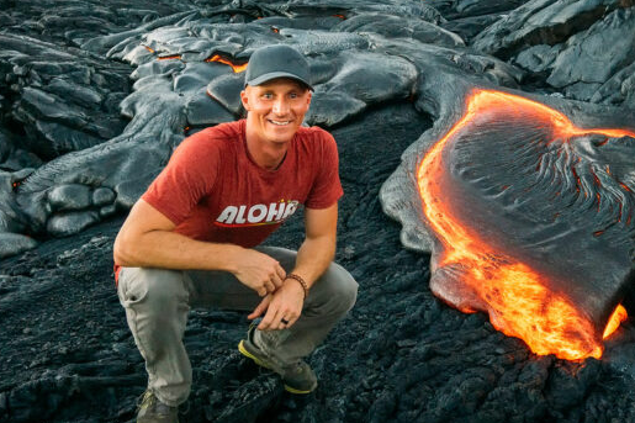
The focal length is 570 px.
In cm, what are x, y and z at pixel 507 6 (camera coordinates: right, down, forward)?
(361, -389, 1024)

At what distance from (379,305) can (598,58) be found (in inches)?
186

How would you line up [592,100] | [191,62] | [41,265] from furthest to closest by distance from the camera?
1. [191,62]
2. [592,100]
3. [41,265]

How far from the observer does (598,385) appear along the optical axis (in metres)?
2.90

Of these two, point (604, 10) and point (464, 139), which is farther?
point (604, 10)

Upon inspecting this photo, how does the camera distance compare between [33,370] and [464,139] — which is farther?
[464,139]

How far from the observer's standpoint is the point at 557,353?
3.09 meters

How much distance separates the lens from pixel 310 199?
2.55 meters

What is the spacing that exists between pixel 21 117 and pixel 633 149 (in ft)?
19.6

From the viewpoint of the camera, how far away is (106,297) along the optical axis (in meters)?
3.84

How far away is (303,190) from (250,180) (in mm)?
246

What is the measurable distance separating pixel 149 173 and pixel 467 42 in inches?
233

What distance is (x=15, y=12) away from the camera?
10410mm

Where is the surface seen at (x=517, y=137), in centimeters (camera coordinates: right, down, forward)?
(183, -67, 502)

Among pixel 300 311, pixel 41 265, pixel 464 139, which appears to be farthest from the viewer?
pixel 464 139

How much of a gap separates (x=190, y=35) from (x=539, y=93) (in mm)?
4907

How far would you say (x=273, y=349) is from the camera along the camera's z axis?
2814mm

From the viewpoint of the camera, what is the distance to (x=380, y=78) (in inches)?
246

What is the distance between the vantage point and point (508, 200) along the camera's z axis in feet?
14.1

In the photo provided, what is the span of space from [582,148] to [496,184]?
3.04 feet

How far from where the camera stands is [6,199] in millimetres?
4991

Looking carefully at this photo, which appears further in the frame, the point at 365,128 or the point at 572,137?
the point at 365,128

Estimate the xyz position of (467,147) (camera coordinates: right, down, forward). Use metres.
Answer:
(1.34, -0.57, 4.94)
